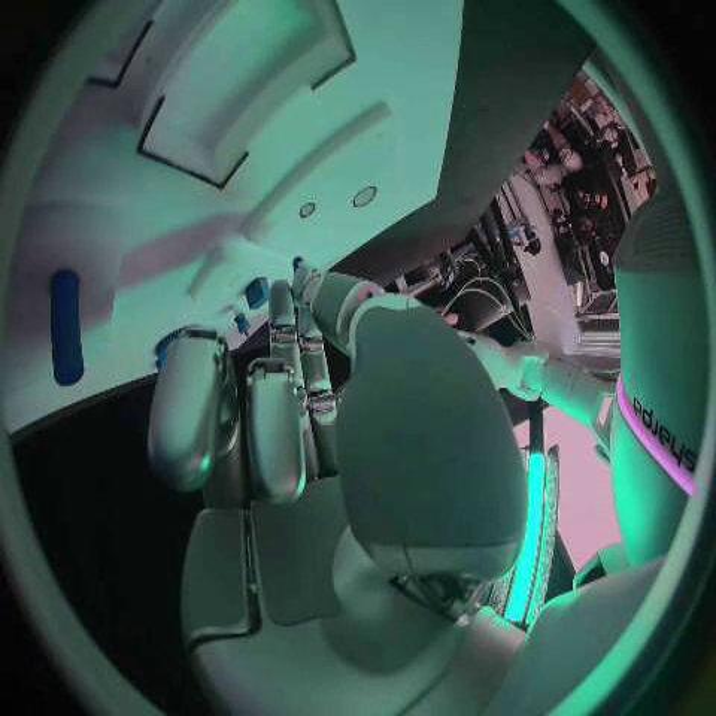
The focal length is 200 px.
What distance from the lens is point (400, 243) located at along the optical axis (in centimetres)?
32.7

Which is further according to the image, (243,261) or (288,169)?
(243,261)

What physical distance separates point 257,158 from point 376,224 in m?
0.163

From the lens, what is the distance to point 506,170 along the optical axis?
20.7 cm

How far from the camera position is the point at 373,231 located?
229 mm

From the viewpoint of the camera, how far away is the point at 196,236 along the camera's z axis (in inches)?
3.67

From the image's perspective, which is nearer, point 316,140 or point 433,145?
point 316,140

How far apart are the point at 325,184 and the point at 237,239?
69 mm

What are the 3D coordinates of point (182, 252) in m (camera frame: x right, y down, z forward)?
(-0.110, -0.054, 0.096)

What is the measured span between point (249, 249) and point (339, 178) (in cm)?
8.0

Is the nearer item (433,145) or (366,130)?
(366,130)

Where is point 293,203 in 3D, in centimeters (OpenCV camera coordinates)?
(-4.0, -8.2, 11.7)

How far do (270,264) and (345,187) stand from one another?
0.287 ft

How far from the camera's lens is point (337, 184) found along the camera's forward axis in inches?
4.75

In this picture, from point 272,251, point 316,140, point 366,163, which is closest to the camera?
point 316,140

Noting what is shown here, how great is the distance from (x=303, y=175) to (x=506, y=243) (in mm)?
663

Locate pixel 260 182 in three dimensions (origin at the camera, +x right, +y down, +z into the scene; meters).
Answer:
(-0.053, -0.080, 0.092)

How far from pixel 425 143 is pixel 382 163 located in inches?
1.64

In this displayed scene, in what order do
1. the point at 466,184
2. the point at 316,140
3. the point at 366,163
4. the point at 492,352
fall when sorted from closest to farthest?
the point at 316,140, the point at 366,163, the point at 466,184, the point at 492,352

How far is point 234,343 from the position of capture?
32.6cm

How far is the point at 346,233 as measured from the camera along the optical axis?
197 millimetres

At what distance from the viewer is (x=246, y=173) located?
8.1 centimetres

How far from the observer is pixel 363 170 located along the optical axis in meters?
0.121
